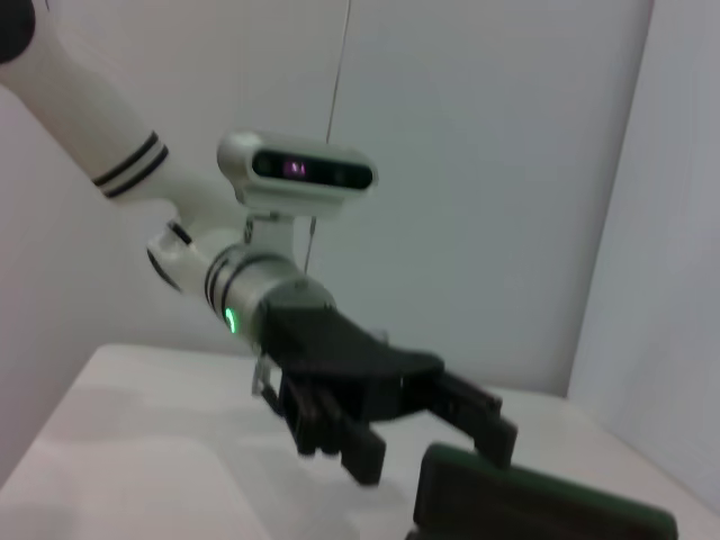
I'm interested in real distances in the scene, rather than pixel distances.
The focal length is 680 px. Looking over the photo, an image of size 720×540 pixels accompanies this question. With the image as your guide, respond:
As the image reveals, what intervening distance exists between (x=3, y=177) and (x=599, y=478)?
66.8cm

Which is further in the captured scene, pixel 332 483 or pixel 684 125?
pixel 684 125

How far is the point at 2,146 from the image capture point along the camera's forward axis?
27.71 inches

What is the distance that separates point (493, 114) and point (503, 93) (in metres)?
0.03

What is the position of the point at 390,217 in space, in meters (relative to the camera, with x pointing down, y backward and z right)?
(-0.064, -0.801, 0.028)

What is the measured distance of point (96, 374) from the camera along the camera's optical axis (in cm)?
66.8

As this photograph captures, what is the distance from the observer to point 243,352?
800 millimetres

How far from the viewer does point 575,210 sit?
33.24 inches

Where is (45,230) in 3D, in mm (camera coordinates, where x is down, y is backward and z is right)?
(-44, -728, -341)

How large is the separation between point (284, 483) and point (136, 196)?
24.7cm

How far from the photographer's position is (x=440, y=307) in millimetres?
837

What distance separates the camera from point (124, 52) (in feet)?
2.33

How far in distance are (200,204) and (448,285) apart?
40.7cm

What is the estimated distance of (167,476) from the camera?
0.51 metres

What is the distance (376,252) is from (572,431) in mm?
300

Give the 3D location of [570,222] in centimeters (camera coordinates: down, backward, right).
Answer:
(-6.2, -84.6, 25.2)

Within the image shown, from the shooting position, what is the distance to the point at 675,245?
0.72m

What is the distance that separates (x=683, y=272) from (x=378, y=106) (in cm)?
37.0

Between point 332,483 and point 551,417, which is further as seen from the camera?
point 551,417

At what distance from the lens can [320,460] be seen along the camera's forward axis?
0.59 m

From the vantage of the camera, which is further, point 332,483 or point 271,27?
point 271,27
